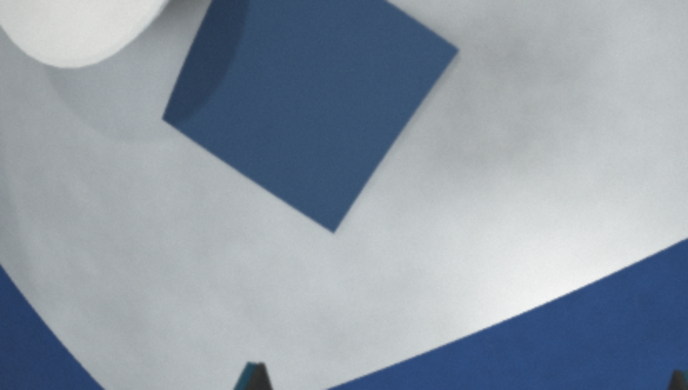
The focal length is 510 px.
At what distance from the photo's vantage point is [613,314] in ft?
3.076

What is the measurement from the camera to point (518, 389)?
108.4 cm

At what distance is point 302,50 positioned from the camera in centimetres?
17.7

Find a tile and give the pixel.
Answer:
(302,75)

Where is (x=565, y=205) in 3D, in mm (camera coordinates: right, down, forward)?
(82, 4, 177)

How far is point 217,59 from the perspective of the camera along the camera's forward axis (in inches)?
7.35

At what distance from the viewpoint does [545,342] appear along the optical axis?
39.75 inches

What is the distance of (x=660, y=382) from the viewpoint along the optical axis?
980mm

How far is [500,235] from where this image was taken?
18.9cm

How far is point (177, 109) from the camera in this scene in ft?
0.657
